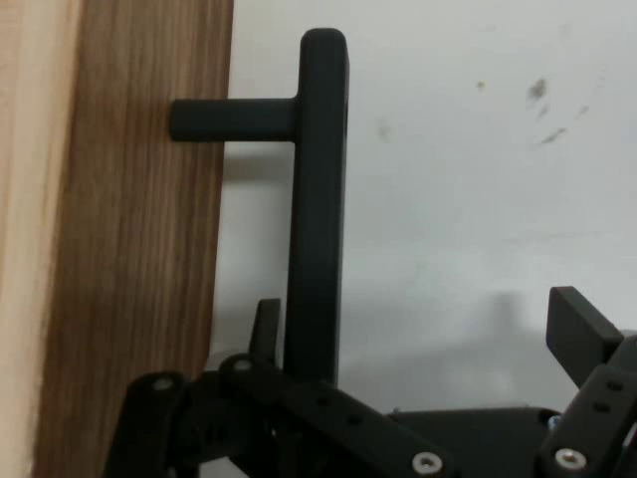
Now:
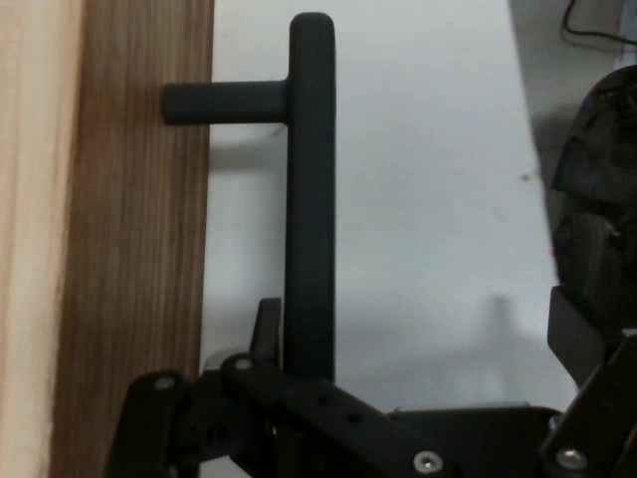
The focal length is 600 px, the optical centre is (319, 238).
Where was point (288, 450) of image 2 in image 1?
on the gripper
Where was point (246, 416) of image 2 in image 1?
moved
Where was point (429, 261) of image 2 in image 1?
out of view
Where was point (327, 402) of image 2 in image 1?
on the gripper
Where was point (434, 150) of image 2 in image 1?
out of view
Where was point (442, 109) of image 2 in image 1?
out of view
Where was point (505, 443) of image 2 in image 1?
on the gripper
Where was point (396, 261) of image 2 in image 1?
out of view
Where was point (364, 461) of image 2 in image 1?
on the gripper
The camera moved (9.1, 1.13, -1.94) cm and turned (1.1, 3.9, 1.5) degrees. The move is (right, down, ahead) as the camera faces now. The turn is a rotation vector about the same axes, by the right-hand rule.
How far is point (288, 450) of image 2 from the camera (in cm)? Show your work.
In image 1: it moves with the camera, so can't triangulate
Depth by eye ≈ 11.0 cm
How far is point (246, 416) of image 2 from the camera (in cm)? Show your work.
In image 1: it moved, so can't triangulate
Depth by eye ≈ 13.1 cm
